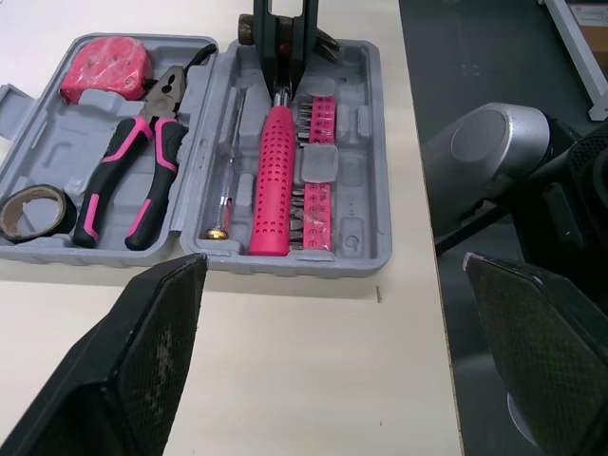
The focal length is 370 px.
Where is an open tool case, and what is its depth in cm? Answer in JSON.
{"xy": [353, 227], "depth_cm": 23.2}
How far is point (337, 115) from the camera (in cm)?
26.1
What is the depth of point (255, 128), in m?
0.253
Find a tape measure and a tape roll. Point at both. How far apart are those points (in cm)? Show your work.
Tape measure: pixel (100, 71), depth ≈ 27.5 cm
Tape roll: pixel (32, 210), depth ≈ 22.9 cm
Difference across the image ≈ 10.8 cm
Depth difference = 27.5 - 22.9 = 4.6 cm
Straight-line distance = √(difference across the image² + depth difference²) = √(10.8² + 4.6²) = 11.7 cm
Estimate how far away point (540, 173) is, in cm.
30.6
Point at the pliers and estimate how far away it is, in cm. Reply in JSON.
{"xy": [111, 168], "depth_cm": 23.6}
